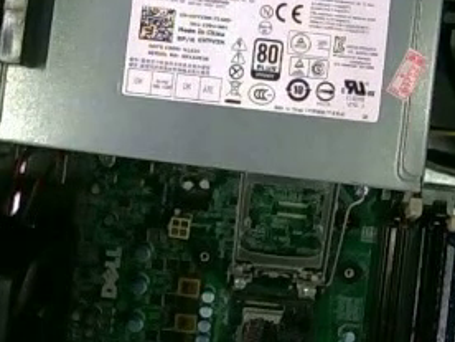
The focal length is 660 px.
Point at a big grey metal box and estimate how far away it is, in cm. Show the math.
Location: (228, 37)
Edge pixels: (53, 15), (432, 61)
Apparent size = √((432 − 53)² + (61 − 15)²) = 382 px
Actual size ≈ 11.6 cm
Distance = focal length × actual size / apparent size = 660 × 11.6 / 382 = 20.0 cm
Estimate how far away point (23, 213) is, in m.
0.29
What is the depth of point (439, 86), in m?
0.35
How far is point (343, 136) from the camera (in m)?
0.20
